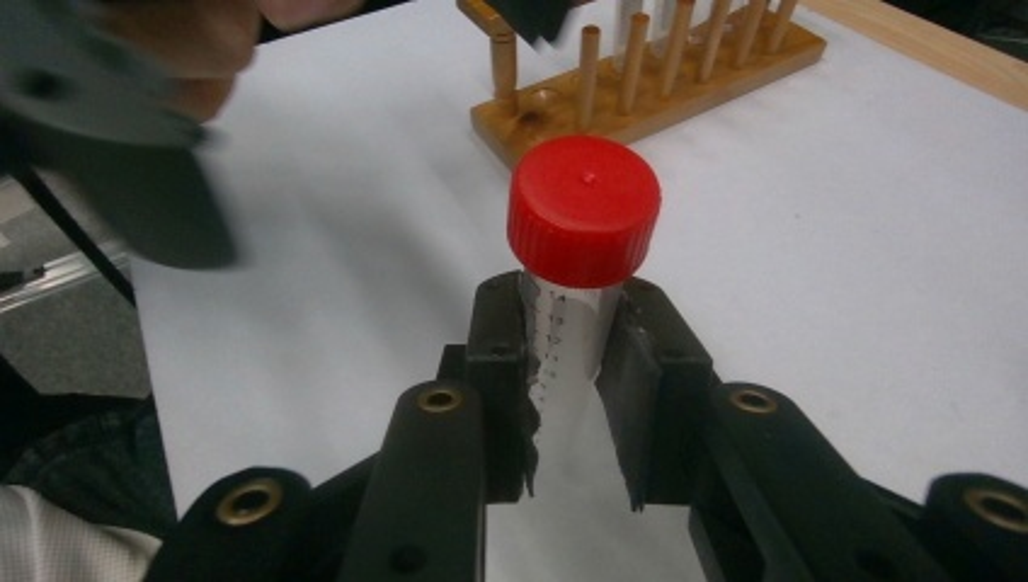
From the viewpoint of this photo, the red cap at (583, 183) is 6 cm away.
